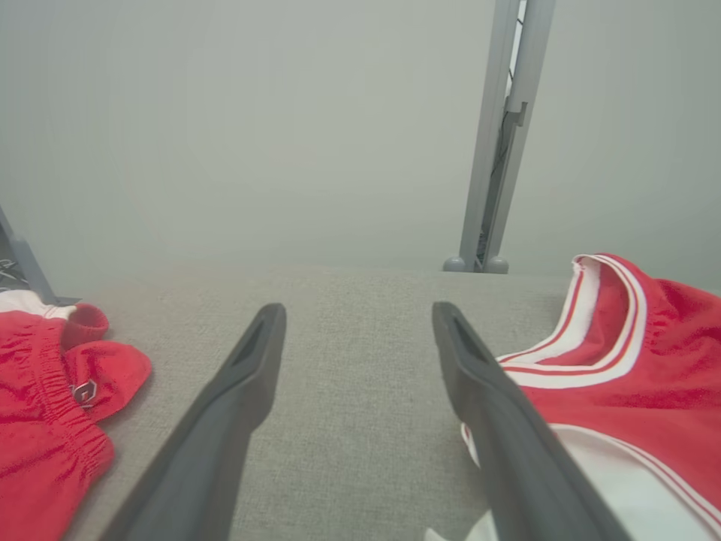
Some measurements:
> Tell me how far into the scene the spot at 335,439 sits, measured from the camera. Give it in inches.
Maybe 8.2 inches.
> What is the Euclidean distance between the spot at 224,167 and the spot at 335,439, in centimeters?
About 54.1 centimeters.
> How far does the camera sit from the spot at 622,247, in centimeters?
60.9 centimeters or so.
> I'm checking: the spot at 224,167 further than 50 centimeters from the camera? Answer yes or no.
yes
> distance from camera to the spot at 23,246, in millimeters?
Maybe 765 millimeters.
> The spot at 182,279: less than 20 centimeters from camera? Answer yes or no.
no
